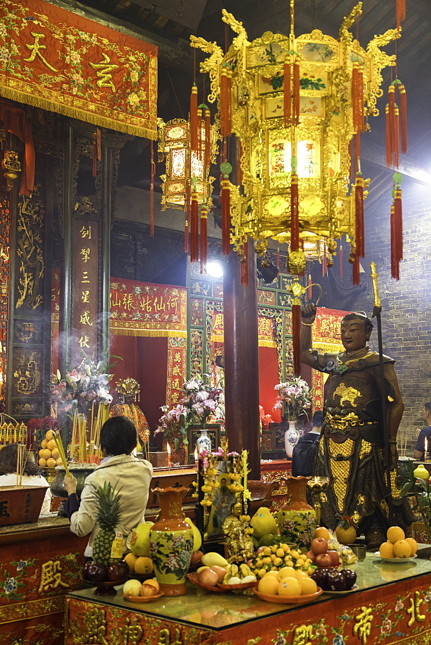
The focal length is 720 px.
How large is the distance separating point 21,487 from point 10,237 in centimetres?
355

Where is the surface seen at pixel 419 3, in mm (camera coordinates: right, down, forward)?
(2028, -3179, 7141)

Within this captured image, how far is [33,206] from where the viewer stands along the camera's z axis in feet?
20.4

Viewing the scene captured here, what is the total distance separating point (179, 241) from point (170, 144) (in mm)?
3225

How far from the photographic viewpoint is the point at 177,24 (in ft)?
19.1

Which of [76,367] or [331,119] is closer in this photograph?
[331,119]

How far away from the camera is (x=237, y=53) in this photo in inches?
128

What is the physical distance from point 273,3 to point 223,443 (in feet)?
11.0

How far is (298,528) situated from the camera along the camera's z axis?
2750 millimetres

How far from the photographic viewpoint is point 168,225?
9352mm

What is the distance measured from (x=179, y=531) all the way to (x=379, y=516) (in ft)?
5.98

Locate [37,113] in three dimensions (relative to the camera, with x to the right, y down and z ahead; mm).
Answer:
(-1510, -1767, 6066)

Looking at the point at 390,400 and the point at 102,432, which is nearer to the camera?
the point at 102,432

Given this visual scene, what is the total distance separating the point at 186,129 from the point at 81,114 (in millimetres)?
2021

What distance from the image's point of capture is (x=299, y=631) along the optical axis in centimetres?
221

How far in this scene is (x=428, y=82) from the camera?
28.6 ft

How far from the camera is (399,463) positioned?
4629 mm

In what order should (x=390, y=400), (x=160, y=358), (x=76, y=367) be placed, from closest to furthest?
(x=390, y=400), (x=76, y=367), (x=160, y=358)

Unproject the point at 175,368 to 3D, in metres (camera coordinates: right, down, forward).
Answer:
(-0.46, 0.53, 8.29)

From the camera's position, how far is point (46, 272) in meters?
6.25

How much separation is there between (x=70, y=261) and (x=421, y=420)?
594 cm

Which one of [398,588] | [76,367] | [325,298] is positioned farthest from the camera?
[325,298]

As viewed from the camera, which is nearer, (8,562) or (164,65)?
(8,562)
